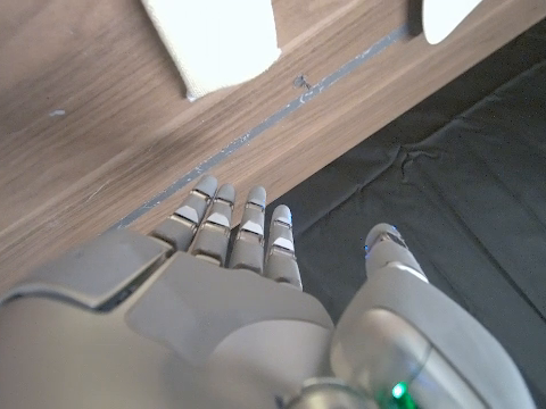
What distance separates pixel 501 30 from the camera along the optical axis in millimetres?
482

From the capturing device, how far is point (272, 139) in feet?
1.066

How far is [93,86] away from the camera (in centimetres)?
15.5

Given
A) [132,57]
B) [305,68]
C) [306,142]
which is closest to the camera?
[132,57]

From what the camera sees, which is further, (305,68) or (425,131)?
(425,131)

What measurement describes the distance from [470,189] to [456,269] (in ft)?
0.427

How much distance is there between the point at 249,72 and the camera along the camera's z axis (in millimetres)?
186

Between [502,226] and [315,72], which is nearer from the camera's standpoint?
[315,72]

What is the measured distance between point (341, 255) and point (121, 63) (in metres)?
0.412

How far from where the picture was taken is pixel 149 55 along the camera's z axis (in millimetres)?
159

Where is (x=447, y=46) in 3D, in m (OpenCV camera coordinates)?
(0.270, -0.227, 0.403)

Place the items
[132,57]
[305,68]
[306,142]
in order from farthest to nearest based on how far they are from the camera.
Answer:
[306,142] → [305,68] → [132,57]

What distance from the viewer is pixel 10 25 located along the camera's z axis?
0.115 meters

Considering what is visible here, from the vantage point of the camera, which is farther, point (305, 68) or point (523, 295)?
point (523, 295)

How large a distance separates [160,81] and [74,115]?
0.189ft

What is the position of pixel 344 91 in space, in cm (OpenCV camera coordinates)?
(9.1, -13.4, 33.0)

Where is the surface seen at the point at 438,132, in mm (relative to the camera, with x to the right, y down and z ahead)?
(308, -124, 480)

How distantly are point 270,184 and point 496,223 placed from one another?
0.379 m

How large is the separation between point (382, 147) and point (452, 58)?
0.172m

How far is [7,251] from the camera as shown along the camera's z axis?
0.716 ft

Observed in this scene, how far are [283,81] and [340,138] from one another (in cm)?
22.6

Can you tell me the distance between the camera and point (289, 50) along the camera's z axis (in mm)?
224

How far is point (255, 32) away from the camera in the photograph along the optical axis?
168mm
